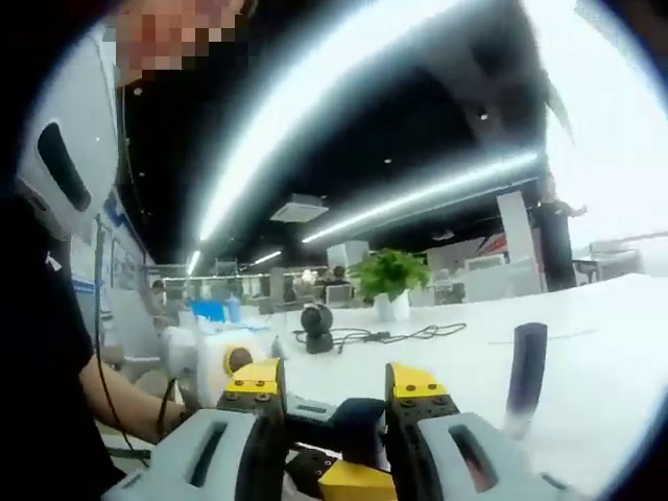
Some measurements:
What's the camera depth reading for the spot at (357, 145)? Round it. 8ft
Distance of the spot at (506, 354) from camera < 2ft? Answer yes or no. yes
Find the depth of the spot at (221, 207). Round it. 11ft
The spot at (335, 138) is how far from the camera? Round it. 8ft
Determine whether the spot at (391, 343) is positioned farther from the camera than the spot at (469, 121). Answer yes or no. no
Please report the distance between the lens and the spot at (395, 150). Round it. 9ft
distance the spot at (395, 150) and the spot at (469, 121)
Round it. 4ft
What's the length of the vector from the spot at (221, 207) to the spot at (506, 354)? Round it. 13ft
